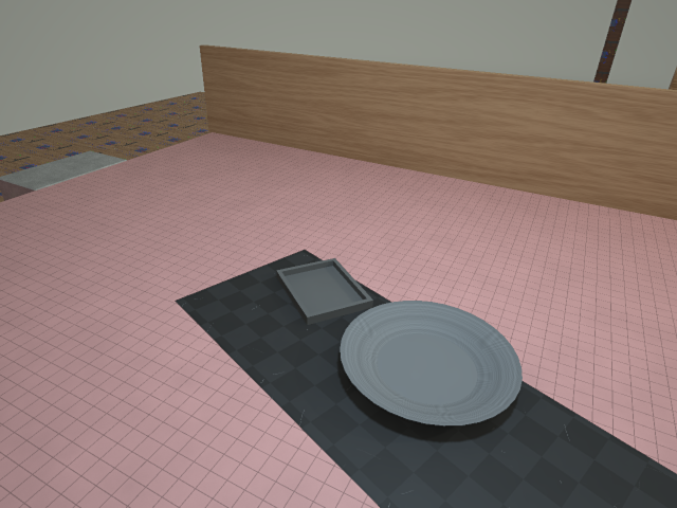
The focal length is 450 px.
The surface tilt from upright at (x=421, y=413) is 62 deg.
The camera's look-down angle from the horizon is 30 deg.
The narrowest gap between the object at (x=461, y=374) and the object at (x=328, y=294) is 28 millimetres.
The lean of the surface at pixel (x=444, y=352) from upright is 90 deg.
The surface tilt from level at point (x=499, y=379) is 29 deg.
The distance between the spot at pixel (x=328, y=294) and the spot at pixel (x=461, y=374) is 204 millimetres.
